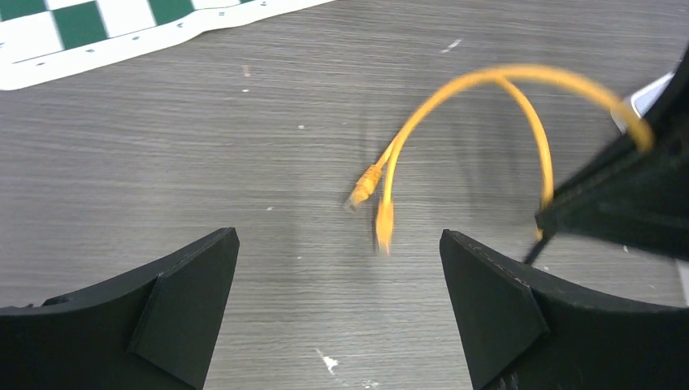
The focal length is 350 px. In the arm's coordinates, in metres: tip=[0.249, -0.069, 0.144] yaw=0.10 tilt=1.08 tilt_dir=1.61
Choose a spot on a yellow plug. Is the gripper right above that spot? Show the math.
Yellow plug: at (369, 179)
Spot straight below the gripper: (321, 252)
Error right in the picture ≈ 0.038 m
Error up in the picture ≈ 0.058 m
Picture right, in the arm's axes = (cos(yaw), sin(yaw)) = (cos(0.10), sin(0.10)) = (0.995, 0.100)
Picture up, in the arm's axes = (-sin(yaw), cos(yaw)) = (-0.100, 0.995)
Move = error right · picture right + error up · picture up = 0.038 · (0.995, 0.100) + 0.058 · (-0.100, 0.995) = (0.032, 0.062) m
Goal = tip + move = (0.249, -0.069) + (0.032, 0.062) = (0.281, -0.007) m
Distance to move = √(0.032² + 0.062²) = 0.070 m
Lined up (within 0.02 m)? 0.070 ≥ 0.02, so no
